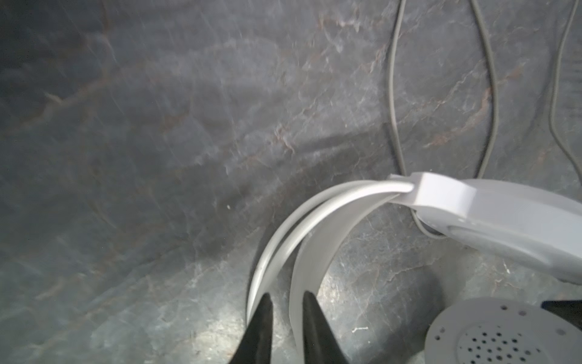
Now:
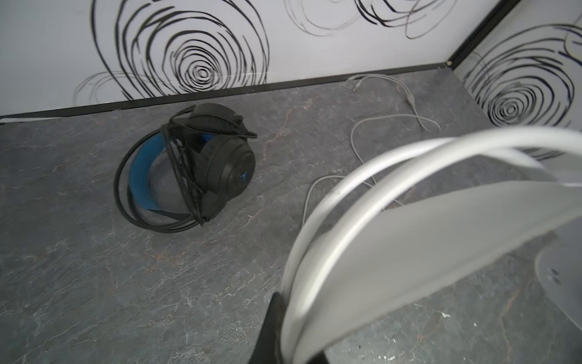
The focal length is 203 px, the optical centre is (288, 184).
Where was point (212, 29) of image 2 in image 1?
out of view
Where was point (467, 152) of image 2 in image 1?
moved
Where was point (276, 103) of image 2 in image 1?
out of view
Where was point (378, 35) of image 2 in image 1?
out of view
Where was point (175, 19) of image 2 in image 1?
out of view
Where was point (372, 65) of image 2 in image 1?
out of view
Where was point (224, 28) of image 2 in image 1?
out of view
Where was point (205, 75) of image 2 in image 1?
out of view
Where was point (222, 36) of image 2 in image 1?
out of view
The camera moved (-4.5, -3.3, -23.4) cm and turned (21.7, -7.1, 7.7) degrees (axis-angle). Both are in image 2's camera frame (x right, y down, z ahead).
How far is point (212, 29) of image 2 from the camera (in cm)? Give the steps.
Match in image 1: out of view, so can't triangulate
Depth ~ 38.4 cm
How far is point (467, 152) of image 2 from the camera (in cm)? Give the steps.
Match in image 1: it moved, so can't triangulate
Depth ~ 6.2 cm
